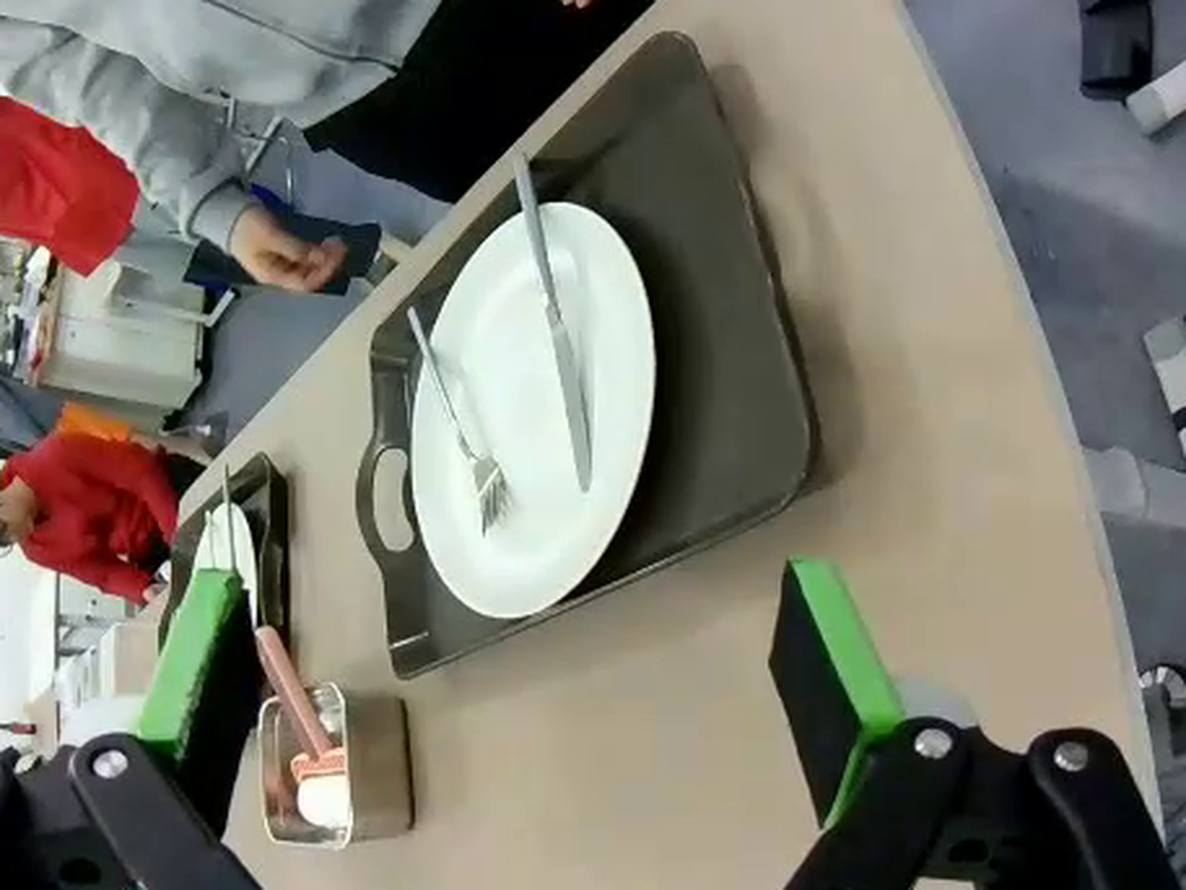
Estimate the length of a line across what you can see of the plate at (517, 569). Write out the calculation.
True size ~ 25.7 cm
Opposite edges: (499, 615), (567, 205)
Apparent size = sqrt((567 - 499)**2 + (615 - 205)**2) = 416 px
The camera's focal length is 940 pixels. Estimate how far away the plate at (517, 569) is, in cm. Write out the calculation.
Distance = focal length * true size / apparent size = 940 * 25.7 / 416 = 58.1 cm
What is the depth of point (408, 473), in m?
0.686
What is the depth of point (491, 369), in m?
0.642
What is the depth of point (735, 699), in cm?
41.9
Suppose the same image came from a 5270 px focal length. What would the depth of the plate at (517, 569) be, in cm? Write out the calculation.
Distance = focal length * true size / apparent size = 5270 * 25.7 / 416 = 325.6 cm
